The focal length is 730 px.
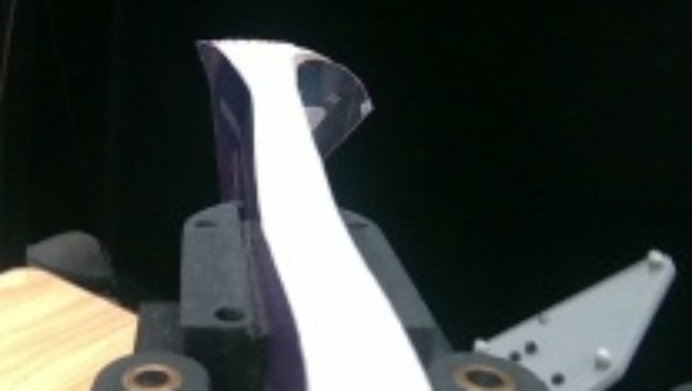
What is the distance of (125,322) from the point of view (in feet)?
1.865

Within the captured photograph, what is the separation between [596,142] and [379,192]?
13.22 inches

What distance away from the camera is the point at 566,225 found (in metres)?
1.084

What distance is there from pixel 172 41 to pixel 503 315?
798 millimetres

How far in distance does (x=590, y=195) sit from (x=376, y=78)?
0.360 metres

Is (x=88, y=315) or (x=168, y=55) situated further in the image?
(x=168, y=55)

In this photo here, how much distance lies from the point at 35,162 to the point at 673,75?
1173 millimetres

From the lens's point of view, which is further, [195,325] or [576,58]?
[576,58]

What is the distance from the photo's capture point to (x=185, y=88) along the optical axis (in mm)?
1423

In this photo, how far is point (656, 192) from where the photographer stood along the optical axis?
1023 mm

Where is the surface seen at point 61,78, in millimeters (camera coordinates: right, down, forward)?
(-595, -248, 1453)

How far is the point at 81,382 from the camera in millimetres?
481

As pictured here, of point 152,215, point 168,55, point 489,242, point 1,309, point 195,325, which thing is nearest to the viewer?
point 195,325

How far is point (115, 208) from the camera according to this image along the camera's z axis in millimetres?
1617

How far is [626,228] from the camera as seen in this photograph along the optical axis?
3.438ft

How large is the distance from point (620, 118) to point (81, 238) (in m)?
1.214

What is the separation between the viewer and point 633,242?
1.046 m

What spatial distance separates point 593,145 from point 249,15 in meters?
0.611

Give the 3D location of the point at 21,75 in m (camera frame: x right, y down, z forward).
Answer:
(-0.646, -0.244, 1.368)

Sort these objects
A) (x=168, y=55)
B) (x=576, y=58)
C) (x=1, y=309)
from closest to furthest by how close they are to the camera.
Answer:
(x=1, y=309) → (x=576, y=58) → (x=168, y=55)

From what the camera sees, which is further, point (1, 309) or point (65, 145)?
point (65, 145)

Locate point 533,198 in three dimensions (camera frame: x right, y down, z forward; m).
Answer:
(0.257, 0.006, 1.100)

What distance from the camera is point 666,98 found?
0.998m
